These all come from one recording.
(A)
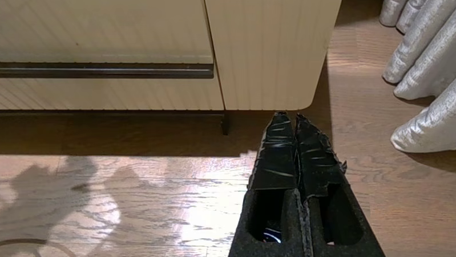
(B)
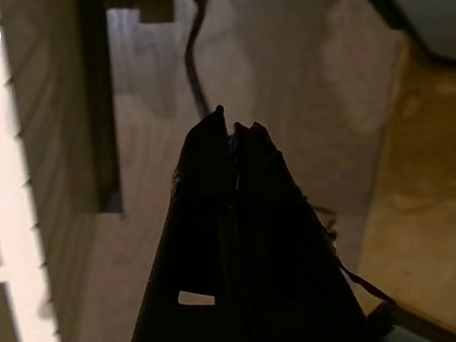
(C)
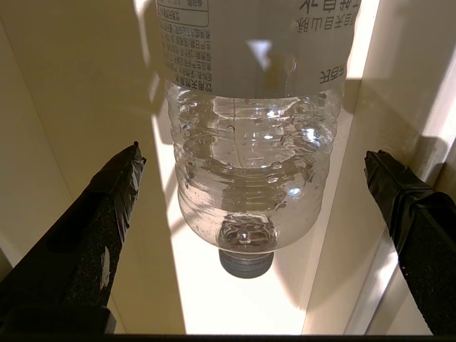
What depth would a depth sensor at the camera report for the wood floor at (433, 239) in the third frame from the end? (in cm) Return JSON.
{"estimate_cm": 56}
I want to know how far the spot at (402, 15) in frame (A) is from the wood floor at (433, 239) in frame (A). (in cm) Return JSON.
{"estimate_cm": 42}
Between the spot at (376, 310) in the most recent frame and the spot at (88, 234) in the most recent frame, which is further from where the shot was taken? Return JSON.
{"estimate": "spot at (376, 310) in the most recent frame"}
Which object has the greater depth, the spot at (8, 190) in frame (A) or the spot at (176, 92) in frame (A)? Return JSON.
{"estimate": "spot at (8, 190) in frame (A)"}
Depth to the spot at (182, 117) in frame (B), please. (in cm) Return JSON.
{"estimate_cm": 67}
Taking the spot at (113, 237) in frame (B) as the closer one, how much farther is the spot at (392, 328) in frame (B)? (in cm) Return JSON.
{"estimate_cm": 12}
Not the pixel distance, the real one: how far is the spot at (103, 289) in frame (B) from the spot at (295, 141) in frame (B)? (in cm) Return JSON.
{"estimate_cm": 35}
